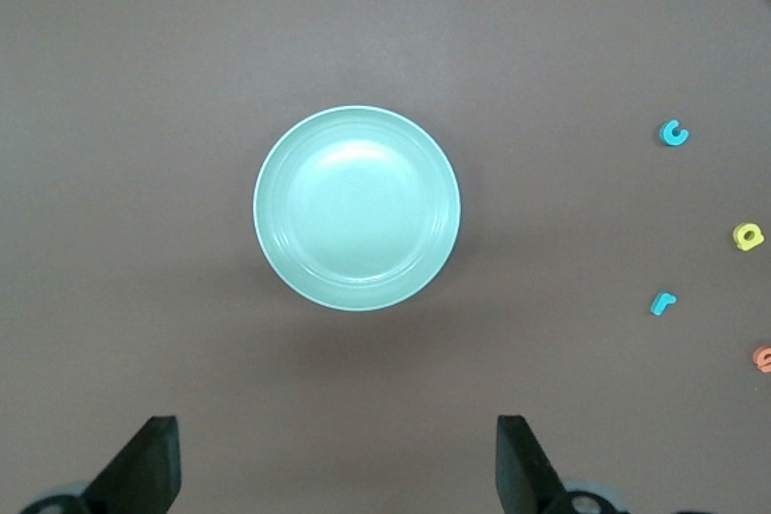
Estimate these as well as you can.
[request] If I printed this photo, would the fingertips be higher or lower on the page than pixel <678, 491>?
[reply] higher
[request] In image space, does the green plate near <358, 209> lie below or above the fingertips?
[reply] above
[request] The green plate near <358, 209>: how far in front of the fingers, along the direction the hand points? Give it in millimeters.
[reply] 373 millimeters
